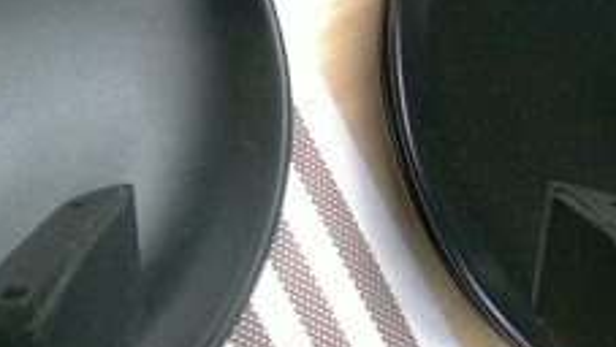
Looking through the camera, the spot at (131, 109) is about 6 in away.
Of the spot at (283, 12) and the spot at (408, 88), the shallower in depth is the spot at (408, 88).
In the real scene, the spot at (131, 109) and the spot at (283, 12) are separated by 3 in, point to point.
